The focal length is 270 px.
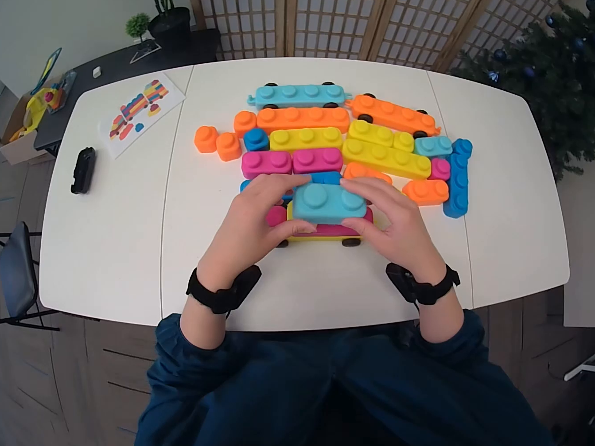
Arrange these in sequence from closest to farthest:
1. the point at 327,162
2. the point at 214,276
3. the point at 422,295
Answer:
the point at 214,276 < the point at 422,295 < the point at 327,162

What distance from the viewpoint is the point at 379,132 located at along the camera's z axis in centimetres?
48.2

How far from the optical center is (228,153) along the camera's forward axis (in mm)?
472

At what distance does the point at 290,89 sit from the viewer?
1.628ft

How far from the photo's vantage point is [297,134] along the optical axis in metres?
0.472

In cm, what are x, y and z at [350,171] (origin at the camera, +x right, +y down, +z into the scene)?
(9.2, -9.0, 46.5)

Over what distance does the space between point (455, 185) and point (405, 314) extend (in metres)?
0.268

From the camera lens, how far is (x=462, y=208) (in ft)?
1.497

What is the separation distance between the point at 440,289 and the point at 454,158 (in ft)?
0.994

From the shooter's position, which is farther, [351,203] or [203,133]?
[203,133]

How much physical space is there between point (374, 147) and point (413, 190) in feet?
0.344

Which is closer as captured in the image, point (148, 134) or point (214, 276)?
point (214, 276)

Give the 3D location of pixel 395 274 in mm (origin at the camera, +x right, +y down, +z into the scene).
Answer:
(139, 73, 366)

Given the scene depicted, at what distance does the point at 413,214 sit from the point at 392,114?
29.9 centimetres

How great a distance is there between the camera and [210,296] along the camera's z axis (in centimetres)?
30.3

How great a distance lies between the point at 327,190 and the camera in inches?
12.68

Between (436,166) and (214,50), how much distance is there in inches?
40.74

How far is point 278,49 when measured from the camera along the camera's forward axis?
3.575ft

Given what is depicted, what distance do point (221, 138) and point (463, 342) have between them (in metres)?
0.519

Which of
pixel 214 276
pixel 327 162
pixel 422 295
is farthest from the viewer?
pixel 327 162

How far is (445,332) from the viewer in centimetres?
32.0

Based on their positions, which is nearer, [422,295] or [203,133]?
[422,295]

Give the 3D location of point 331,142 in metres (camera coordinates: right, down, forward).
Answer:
(0.059, -0.146, 0.476)
